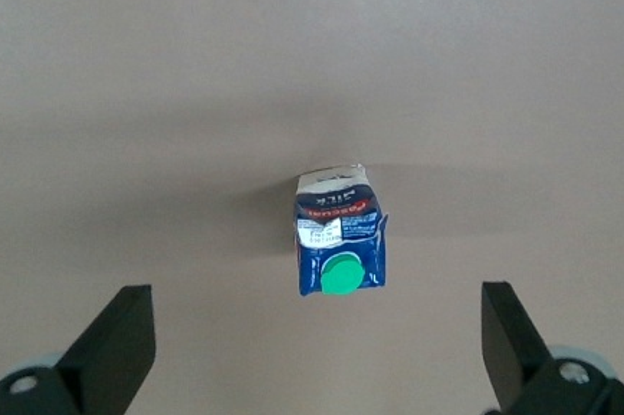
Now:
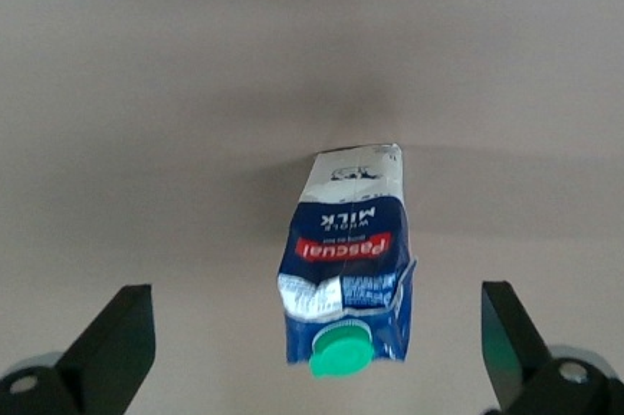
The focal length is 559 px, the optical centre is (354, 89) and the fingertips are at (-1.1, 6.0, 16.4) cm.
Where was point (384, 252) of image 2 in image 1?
[366, 208]
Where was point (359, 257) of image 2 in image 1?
[349, 213]
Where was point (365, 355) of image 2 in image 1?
[358, 274]
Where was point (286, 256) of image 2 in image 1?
[297, 214]
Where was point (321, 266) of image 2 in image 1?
[323, 219]
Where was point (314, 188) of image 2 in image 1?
[306, 187]
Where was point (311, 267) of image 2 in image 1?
[317, 219]
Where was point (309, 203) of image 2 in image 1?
[305, 193]
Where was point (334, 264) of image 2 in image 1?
[333, 216]
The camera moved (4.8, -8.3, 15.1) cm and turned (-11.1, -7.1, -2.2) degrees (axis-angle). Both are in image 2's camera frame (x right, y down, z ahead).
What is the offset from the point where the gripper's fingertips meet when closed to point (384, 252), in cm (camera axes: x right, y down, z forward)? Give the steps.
In image 1: (366, 208)
Lens distortion: small
Corrected for the turn = (366, 208) rotated by (11.1, 7.1, 2.2) degrees = (433, 100)
Disparity in y = 100 - 252 = -152 px
Pixels from centre = 100 - 89 = 11 px
Depth = (focal length * move down - pixels from centre * move ahead) / disparity = (559 * (-8.3) - 11 * 15.1) / (-152) = (-4639.7 - 166.1) / (-152) = -4805.8 / (-152) = 31.6 cm
Right of the camera = (x - centre x) * depth / focal length = (384 - 354) * 31.6 / 559 = 1.7 cm
Down from the camera = (y - centre y) * depth / focal length = (252 - 89) * 31.6 / 559 = 9.2 cm
From the fingertips = (right, down, depth) - fingertips = (1.7, 9.2, 31.6) - (-1.1, 6.0, 16.4) = (2.8, 3.2, 15.2) cm
Between the fingers? no
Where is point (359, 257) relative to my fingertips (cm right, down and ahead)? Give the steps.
In image 1: (349, 213)
Lens distortion: small
Corrected for the turn = (349, 213) rotated by (11.1, 7.1, 2.2) degrees = (415, 104)
Disparity in y = 104 - 257 = -153 px
Pixels from centre = 104 - 89 = 15 px
Depth = (focal length * move down - pixels from centre * move ahead) / disparity = (559 * (-8.3) - 15 * 15.1) / (-153) = (-4639.7 - 226.5) / (-153) = -4866.2 / (-153) = 31.8 cm
Right of the camera = (x - centre x) * depth / focal length = (359 - 354) * 31.8 / 559 = 0.3 cm
Down from the camera = (y - centre y) * depth / focal length = (257 - 89) * 31.8 / 559 = 9.6 cm
From the fingertips = (right, down, depth) - fingertips = (0.3, 9.6, 31.8) - (-1.1, 6.0, 16.4) = (1.4, 3.6, 15.4) cm
Between the fingers? no
